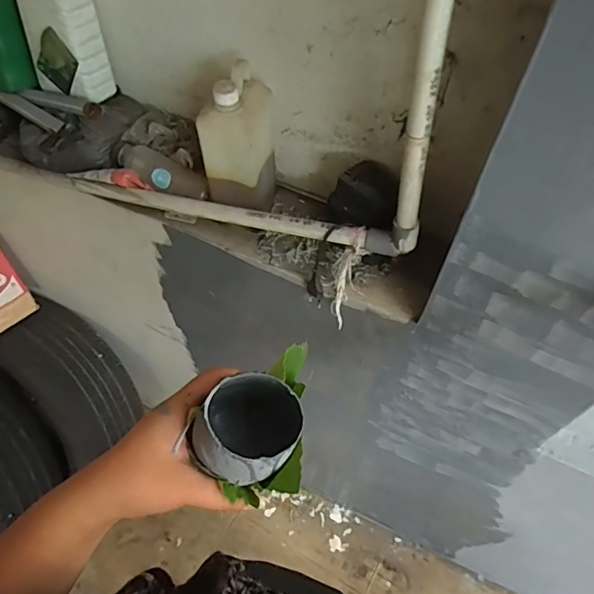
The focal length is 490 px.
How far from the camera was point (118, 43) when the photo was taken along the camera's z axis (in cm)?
72.1

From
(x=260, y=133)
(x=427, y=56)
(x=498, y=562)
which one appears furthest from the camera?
(x=498, y=562)

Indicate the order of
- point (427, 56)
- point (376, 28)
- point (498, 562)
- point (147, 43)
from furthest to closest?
1. point (498, 562)
2. point (147, 43)
3. point (376, 28)
4. point (427, 56)

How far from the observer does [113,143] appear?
0.703m

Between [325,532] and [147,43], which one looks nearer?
[147,43]

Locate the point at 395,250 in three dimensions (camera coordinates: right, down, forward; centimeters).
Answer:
(11.7, -5.5, 58.3)

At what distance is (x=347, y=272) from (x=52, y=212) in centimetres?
61.4

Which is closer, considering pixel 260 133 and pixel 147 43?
pixel 260 133

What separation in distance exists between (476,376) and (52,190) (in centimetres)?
71.9

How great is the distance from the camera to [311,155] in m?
0.694

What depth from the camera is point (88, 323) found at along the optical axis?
113.0cm

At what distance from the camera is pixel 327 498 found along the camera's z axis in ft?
4.588

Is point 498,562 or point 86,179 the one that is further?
point 498,562

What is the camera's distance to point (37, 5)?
637mm

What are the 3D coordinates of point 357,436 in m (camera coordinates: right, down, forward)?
(0.170, 0.394, 1.393)

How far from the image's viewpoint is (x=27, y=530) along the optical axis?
0.343m

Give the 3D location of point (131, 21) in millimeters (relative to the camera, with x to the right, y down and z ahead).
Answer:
(-228, -381, 686)

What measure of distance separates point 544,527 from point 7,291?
140.1 centimetres

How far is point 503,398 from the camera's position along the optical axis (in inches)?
26.26

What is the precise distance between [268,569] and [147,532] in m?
1.028

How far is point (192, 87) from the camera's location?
2.337ft

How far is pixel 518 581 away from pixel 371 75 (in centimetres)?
130.2

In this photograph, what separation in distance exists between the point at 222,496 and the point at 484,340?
36.7 cm
